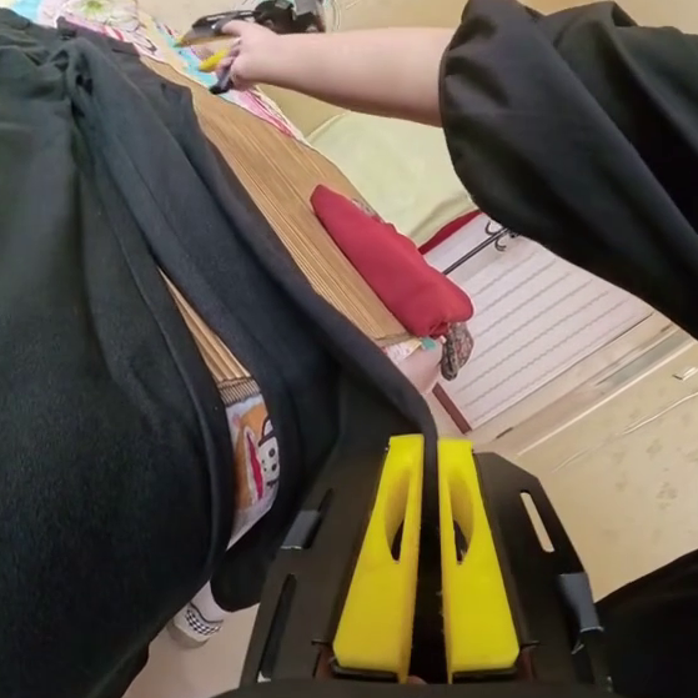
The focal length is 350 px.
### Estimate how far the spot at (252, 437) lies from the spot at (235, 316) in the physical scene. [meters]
0.087 m.

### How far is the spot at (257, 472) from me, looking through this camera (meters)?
0.198 m.

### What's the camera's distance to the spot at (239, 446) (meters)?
0.187 m.

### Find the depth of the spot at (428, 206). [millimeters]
1882 mm.

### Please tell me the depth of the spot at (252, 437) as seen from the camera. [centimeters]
20.0 cm.

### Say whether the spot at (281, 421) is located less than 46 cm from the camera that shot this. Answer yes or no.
Yes.

